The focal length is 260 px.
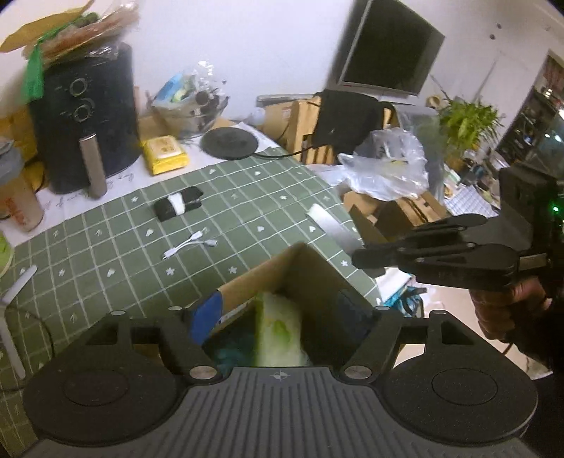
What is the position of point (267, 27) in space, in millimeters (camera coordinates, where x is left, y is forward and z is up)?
(49, 761, 786)

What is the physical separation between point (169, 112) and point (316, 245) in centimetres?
44.3

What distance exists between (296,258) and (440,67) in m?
2.325

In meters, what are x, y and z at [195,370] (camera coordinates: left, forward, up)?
(0.023, 0.062, -0.037)

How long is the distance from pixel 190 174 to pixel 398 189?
1.909 feet

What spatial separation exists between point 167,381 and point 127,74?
55.5 cm

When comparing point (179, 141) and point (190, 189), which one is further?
point (179, 141)

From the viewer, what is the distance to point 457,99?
2.058 meters

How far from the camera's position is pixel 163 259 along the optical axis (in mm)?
421

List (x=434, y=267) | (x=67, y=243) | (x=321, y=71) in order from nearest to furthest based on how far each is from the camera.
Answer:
(x=434, y=267)
(x=67, y=243)
(x=321, y=71)

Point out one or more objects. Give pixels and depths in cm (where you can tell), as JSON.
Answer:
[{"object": "white wrap", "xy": [179, 204], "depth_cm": 46.6}, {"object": "open cardboard box", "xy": [300, 268], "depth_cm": 31.5}, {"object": "white flat band", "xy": [328, 222]}]

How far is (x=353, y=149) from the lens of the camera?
0.796 metres

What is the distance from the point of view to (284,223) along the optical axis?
536 mm

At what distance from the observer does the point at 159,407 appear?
0.148 ft

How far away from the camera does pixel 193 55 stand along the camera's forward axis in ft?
2.320

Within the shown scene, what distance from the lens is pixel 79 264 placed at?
36.7 centimetres

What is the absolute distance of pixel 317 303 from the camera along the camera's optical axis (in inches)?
12.43

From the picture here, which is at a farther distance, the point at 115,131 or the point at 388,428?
the point at 115,131
